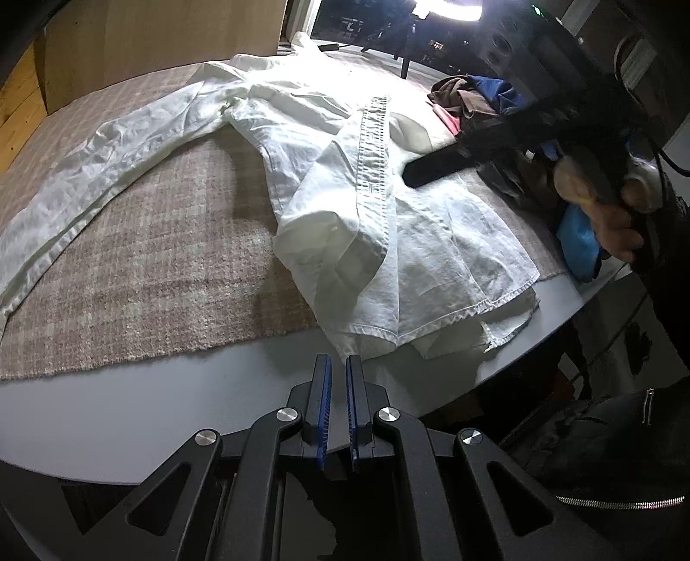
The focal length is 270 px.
Q1. Checking: how far is the point at 245,103 from my camera right now? Use mm.
A1. 231

Q2. how far apart the point at 245,103 and the round grey table seen at 151,414
Use mm.
A2. 312

Q3. Is the point at 417,99 nearer the camera than the round grey table seen at 151,414, or is it the reverse?
A3. round grey table seen at 151,414

Q4. Estimate, in the real 3D scene, the distance from the plaid cloth seen at 142,276 to the point at 417,99. Use mm.
A4. 540

Q5. Tell which is farther away: the point at 563,313 or the plaid cloth seen at 142,276.
A5. point at 563,313

Q6. Tell me the distance between the point at 308,288 and the point at 234,182. Use mm.
A6. 124

Q7. From this vantage point, how far off is the point at 164,371? Use mm.
A7. 130

Q8. Please identify which of the point at 308,288 and the point at 234,182 is nearest the camera.
A8. point at 308,288

